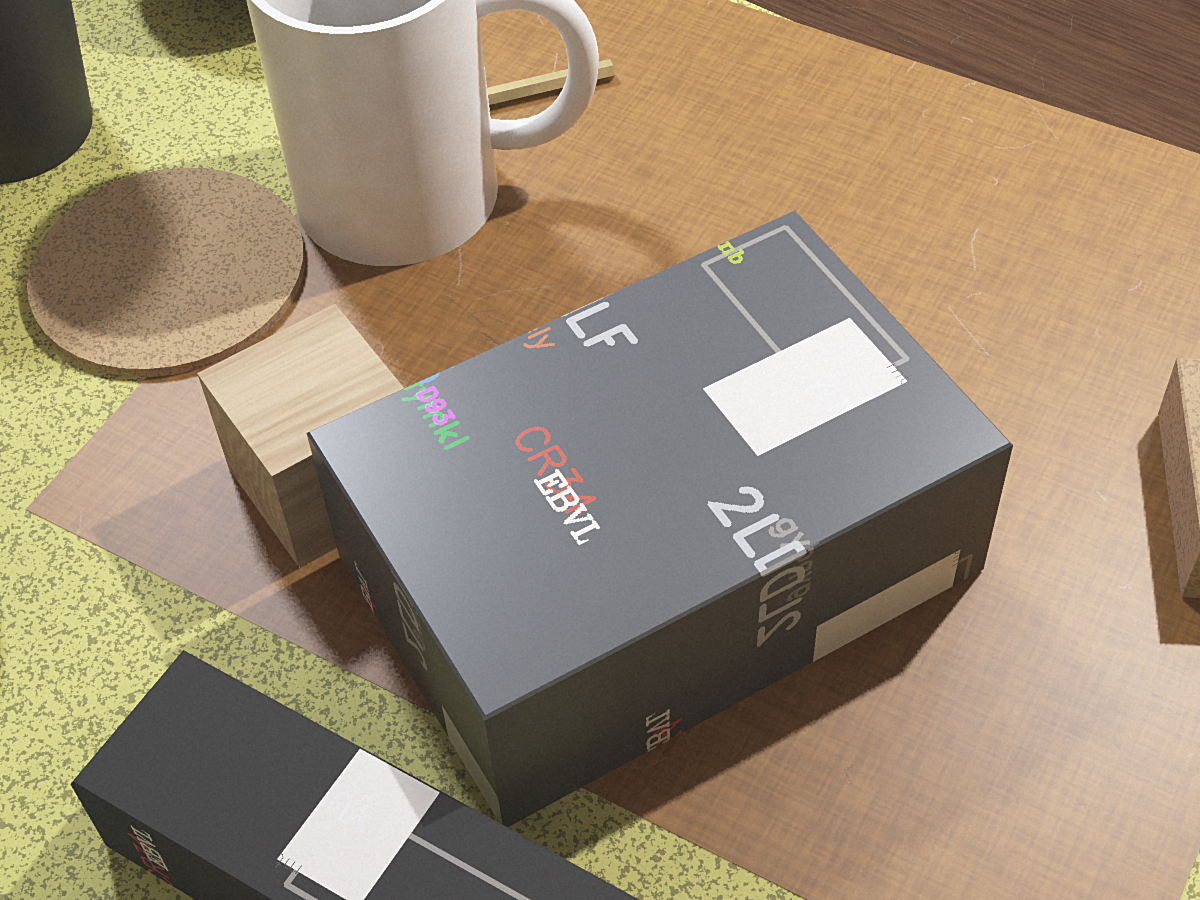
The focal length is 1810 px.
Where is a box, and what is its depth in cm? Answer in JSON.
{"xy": [657, 507], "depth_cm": 46.2}
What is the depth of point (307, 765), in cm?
44.7
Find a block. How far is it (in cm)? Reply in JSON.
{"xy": [280, 415], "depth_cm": 50.5}
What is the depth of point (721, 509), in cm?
46.1
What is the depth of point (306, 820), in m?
0.438
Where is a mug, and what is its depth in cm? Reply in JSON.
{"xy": [401, 117], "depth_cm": 55.1}
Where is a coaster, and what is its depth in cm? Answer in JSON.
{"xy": [166, 272], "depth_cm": 59.7}
